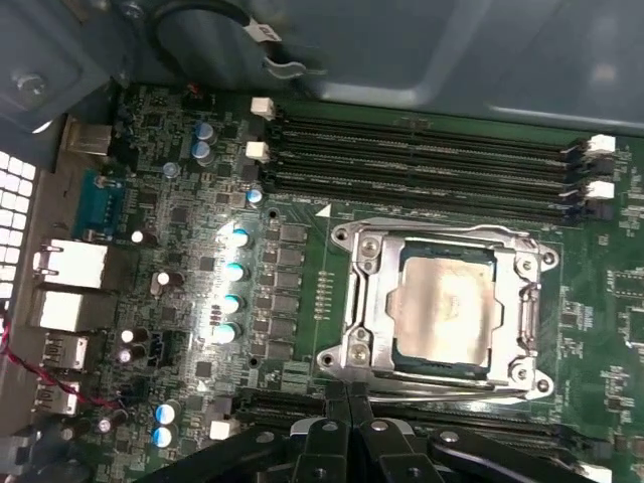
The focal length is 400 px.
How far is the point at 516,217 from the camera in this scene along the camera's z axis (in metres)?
0.180

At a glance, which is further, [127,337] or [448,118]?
[448,118]

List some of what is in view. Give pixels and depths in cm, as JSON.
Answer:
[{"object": "cover", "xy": [380, 312], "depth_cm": 17.0}, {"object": "cpu", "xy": [443, 307], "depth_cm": 16.9}]

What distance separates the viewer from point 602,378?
17.3cm

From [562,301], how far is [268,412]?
0.138m

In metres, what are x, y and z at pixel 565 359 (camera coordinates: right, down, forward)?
(0.108, 0.050, 0.174)

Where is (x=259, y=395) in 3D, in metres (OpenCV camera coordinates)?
(-0.026, 0.064, 0.170)

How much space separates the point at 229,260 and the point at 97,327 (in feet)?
0.199

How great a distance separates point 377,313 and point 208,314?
0.243 feet

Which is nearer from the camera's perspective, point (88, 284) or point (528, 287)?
point (88, 284)

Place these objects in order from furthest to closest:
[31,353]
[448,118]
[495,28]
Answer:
1. [448,118]
2. [31,353]
3. [495,28]

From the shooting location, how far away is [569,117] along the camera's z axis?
0.590 ft

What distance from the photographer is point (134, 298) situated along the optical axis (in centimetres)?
17.7

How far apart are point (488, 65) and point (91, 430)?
0.221 metres

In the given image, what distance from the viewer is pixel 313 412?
0.543 ft

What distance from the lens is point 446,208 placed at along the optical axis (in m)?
0.181

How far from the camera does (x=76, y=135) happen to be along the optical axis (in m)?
0.160

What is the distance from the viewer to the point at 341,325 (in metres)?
0.176
